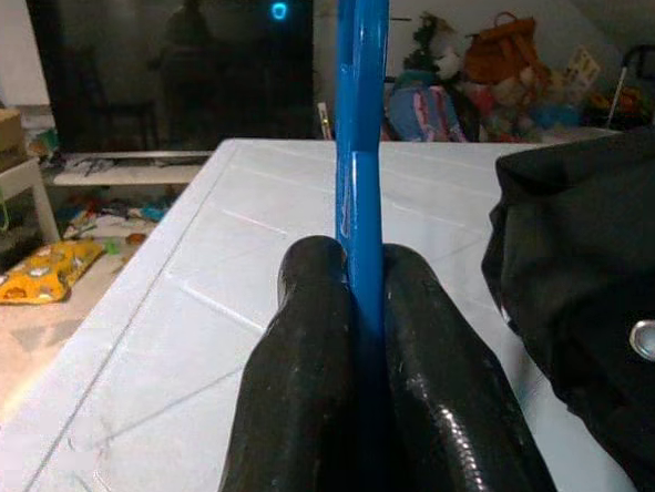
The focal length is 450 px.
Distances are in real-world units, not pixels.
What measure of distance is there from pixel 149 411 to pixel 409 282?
172 millimetres

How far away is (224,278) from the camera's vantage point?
308 millimetres

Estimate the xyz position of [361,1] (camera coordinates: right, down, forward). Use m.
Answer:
(0.007, -0.047, 0.086)

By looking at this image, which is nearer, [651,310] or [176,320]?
[651,310]

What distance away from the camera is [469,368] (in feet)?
0.20

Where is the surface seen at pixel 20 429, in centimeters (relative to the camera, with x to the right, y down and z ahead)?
(-13.1, 7.8, 19.5)

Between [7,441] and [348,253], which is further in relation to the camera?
[7,441]

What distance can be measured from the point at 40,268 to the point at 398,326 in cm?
188.7

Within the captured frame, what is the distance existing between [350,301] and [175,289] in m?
0.24

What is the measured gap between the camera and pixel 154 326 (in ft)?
0.85

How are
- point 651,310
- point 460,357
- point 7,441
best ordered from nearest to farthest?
point 460,357
point 651,310
point 7,441

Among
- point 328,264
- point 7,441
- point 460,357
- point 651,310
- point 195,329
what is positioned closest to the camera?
point 460,357

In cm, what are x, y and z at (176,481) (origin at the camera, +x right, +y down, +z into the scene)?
(-5.7, 8.9, 17.3)

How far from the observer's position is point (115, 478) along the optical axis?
174mm

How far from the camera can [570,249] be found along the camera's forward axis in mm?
171

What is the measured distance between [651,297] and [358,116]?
0.381 feet

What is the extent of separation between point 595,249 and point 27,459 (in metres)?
0.23

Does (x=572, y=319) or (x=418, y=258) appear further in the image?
(x=572, y=319)

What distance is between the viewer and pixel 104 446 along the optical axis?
18.7cm

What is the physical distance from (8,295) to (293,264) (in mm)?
1809

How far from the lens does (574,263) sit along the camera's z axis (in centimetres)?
16.6

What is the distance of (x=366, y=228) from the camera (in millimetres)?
85

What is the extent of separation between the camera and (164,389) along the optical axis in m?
0.22
